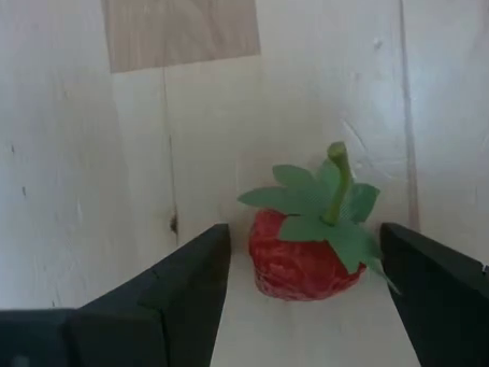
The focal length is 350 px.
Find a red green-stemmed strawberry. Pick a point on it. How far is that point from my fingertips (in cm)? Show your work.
Where the fingertips would meet: pixel (305, 235), depth: about 10.9 cm
Red green-stemmed strawberry: pixel (305, 253), depth: about 9.3 cm
Ahead = object depth - fingertip depth = 9.3 - 10.9 = -1.6 cm
Right of the fingertips: about -0.1 cm
Down from the fingertips: about 0.2 cm
Distance = sqrt(ahead^2 + right^2 + down^2) = sqrt((-1.6)^2 + (-0.1)^2 + 0.2^2) = 1.6 cm
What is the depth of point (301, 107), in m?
0.100
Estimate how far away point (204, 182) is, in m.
0.102
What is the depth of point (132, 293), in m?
0.063
